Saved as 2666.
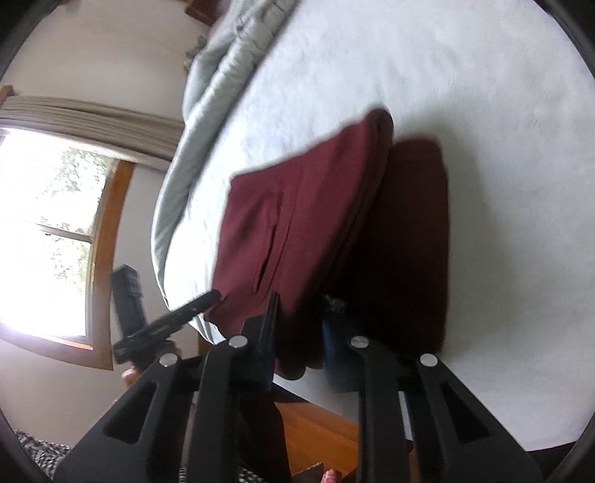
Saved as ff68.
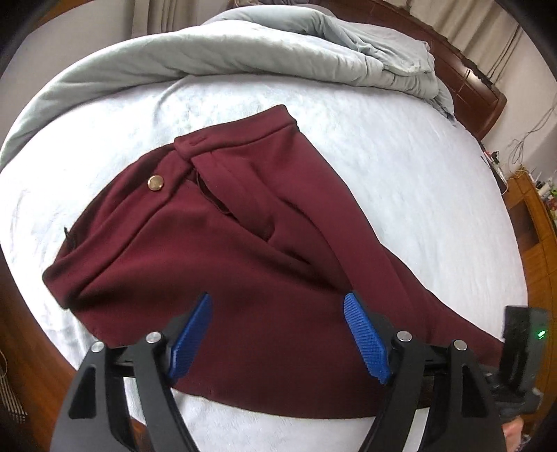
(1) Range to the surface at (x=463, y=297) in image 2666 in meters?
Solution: 0.132 metres.
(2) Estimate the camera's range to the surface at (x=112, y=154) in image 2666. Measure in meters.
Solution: 1.041 metres.
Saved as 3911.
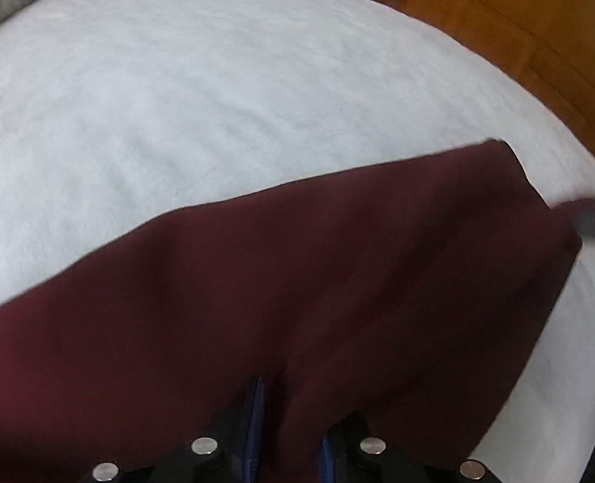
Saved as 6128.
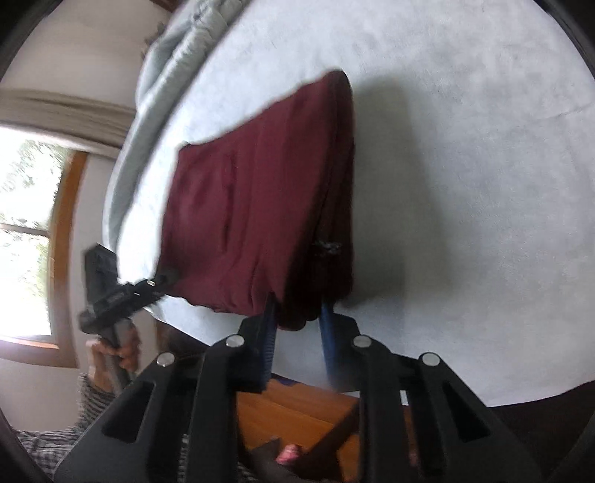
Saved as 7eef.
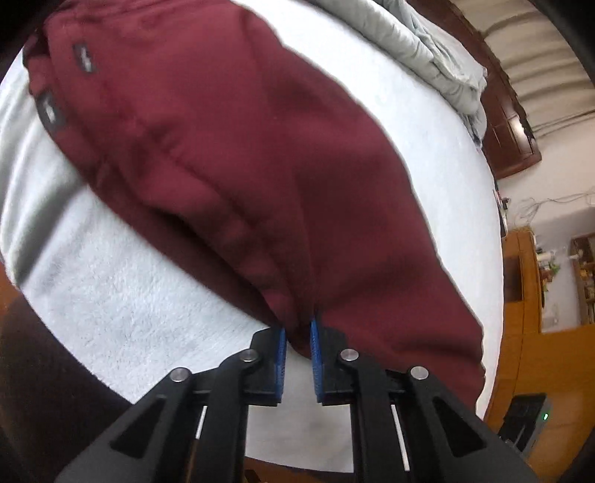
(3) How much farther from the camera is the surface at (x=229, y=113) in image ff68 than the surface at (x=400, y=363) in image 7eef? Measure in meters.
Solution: 0.169 metres.
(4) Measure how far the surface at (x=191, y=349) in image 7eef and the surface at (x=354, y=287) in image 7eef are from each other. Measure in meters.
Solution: 0.099 metres.
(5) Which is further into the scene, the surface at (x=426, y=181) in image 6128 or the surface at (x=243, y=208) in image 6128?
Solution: The surface at (x=243, y=208) in image 6128.
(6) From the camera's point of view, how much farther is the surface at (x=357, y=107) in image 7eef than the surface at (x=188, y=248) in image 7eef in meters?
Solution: 0.073 metres.
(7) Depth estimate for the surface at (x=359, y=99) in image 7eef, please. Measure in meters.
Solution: 0.246 metres.
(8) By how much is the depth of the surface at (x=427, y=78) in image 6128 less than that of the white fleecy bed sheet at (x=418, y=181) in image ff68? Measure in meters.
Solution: 0.255 metres.
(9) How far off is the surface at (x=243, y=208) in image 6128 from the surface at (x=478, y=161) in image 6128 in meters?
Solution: 0.215 metres.
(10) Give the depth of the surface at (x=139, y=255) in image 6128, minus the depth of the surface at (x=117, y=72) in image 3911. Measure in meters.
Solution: 0.264 metres.
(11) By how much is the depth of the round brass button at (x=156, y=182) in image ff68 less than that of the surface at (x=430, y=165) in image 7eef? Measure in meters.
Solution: 0.161 metres.
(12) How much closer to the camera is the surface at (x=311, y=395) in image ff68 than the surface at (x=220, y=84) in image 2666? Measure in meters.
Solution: 0.499 metres.
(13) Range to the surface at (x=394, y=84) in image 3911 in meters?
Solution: 0.337 metres.
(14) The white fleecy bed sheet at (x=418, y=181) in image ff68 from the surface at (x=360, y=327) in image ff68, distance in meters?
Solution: 0.472 metres.
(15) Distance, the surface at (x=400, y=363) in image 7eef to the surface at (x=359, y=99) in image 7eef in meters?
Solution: 0.308 metres.
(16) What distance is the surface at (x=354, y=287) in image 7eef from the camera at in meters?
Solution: 0.136 metres.
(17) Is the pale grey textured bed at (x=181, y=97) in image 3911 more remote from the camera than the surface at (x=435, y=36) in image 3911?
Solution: Nope.
